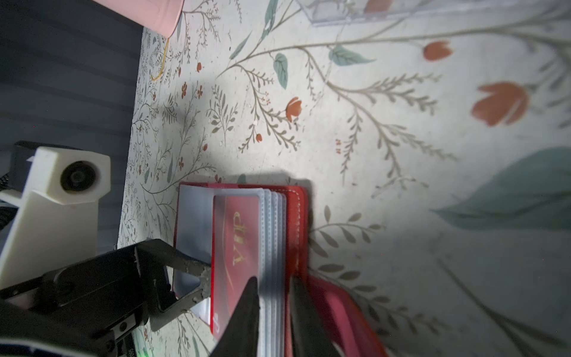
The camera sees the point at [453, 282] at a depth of 6.1 cm.
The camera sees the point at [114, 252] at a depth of 15.0 cm.
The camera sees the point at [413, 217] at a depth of 6.9 cm.
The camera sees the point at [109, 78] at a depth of 43.1 cm.
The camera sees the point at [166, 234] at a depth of 24.2 cm.
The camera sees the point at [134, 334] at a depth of 32.3 cm.
